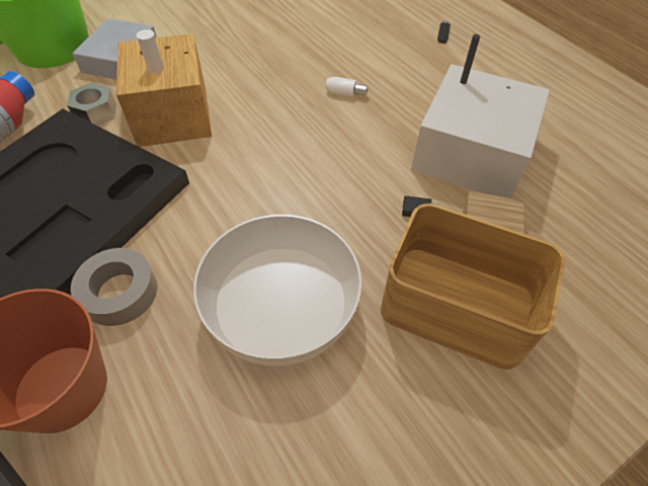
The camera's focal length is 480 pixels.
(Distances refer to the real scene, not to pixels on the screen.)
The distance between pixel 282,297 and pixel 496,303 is 163 mm.
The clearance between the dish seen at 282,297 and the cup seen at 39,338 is 63 mm.
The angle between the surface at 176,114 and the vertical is 0°.
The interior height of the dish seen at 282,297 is 31 mm.
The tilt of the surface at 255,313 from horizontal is 0°.
